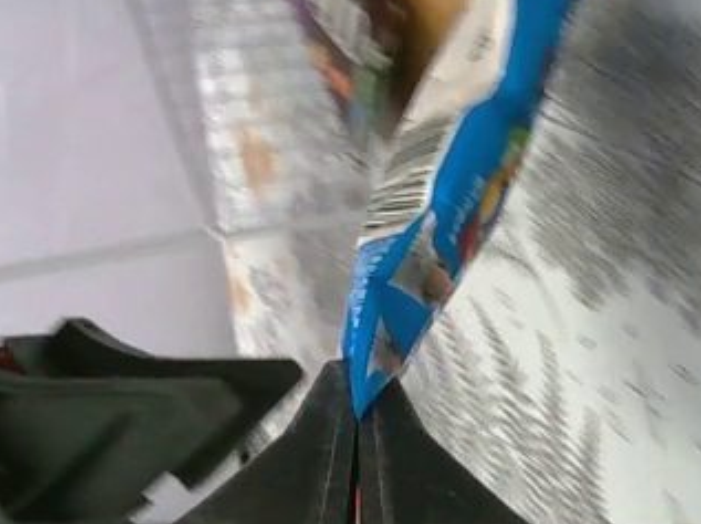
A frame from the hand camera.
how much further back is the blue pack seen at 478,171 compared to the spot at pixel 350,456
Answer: 4.2 cm.
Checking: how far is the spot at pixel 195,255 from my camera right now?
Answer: 71.3 cm.
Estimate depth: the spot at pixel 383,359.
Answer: 12.8 cm.
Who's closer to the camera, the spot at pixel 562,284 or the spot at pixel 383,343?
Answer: The spot at pixel 383,343.
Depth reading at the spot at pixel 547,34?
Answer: 15.3 cm.
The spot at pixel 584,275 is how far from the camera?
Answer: 23.5 cm.
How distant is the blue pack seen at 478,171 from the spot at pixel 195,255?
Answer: 59.0 cm.
